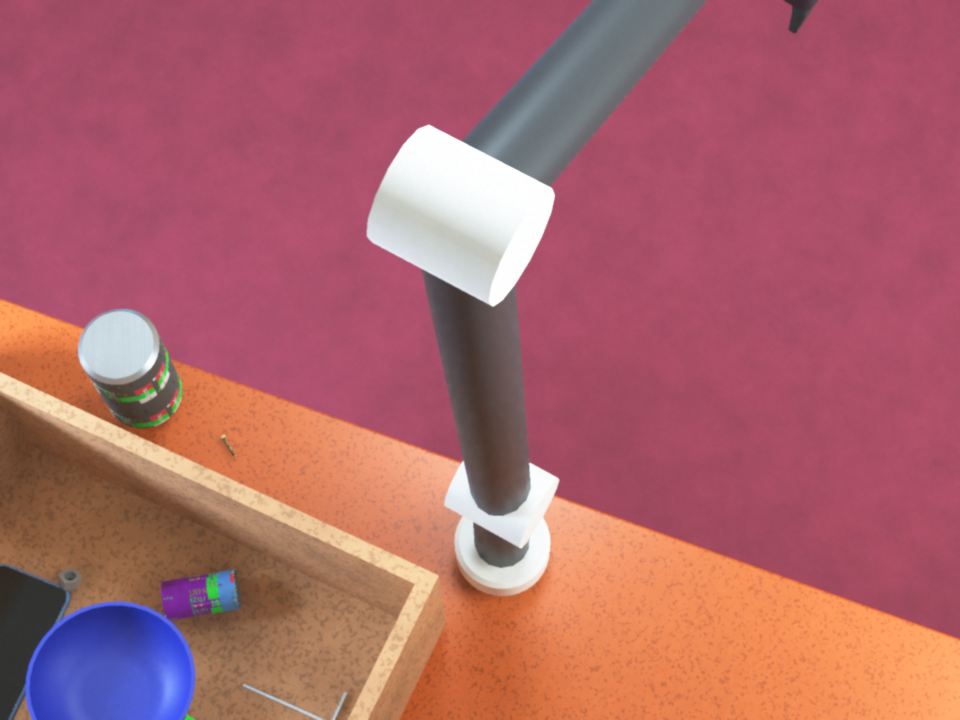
Query: Which sits in front relative to the camera, the surface at [551, 468] or the nut @ [70, 575]?
Result: It looks like the nut @ [70, 575] is nearer.
Query: whats closer to the camera the surface at [419, 67] or the surface at [56, 646]
Result: That would be the surface at [56, 646].
Query: I wonder if the surface at [171, 0] is further away from the camera than the can @ [130, 368]. Answer yes or no.
Result: Yes.
Query: Checking: how far is the surface at [279, 389] from the can @ [130, 368]? Round it.
Result: About 87 cm apart.
